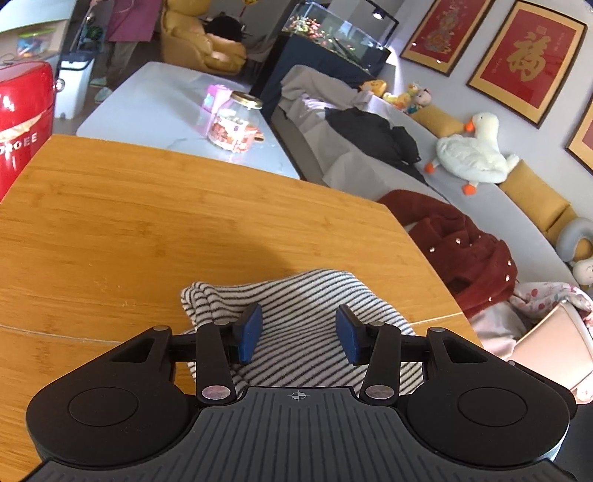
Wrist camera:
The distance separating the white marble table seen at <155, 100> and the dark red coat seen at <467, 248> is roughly 109 cm.
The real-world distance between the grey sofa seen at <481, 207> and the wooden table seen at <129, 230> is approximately 156 cm.
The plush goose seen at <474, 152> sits 131 cm from the camera.
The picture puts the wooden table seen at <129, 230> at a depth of 21 cm.
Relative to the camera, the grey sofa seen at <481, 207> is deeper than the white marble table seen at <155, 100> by 53 cm.
